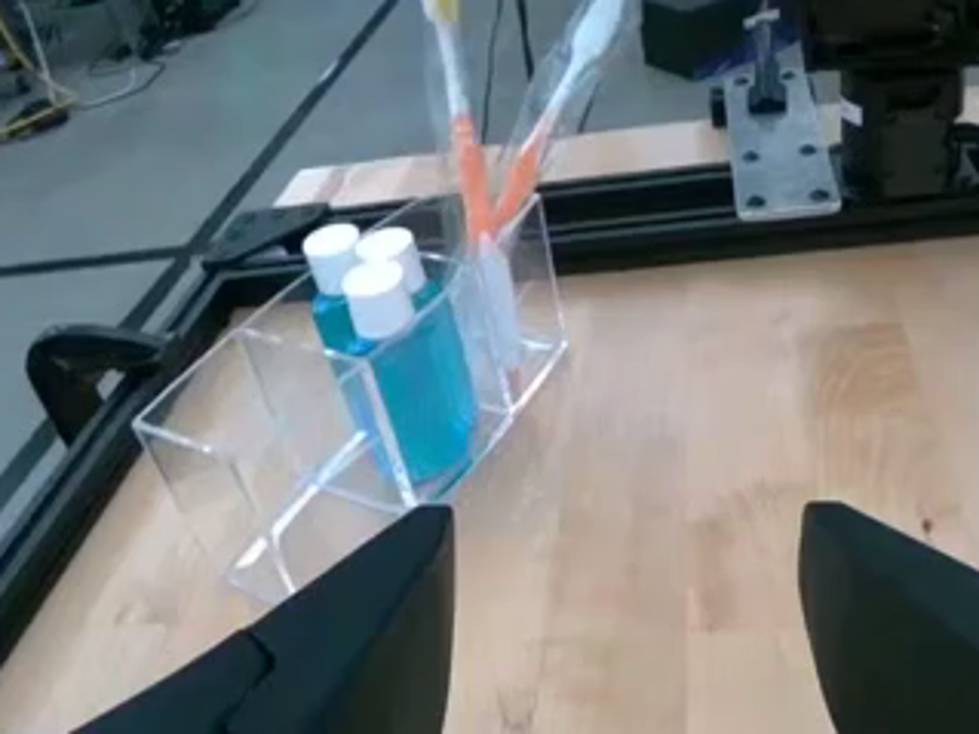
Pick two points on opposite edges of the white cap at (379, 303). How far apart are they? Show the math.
Real size ≈ 2.8 cm
Opposite edges: (367, 262), (389, 335)
Size in pixels = sqrt((389 - 367)^2 + (335 - 262)^2) = 76 px
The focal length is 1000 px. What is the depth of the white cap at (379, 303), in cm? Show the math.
Distance = focal length * real size / size in pixels = 1000 * 2.8 / 76 = 36.8 cm
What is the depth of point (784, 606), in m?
0.316
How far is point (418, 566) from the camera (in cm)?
8.8
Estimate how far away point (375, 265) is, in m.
0.364
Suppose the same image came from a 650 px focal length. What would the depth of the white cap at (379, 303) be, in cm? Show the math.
Distance = focal length * real size / size in pixels = 650 * 2.8 / 76 = 23.9 cm
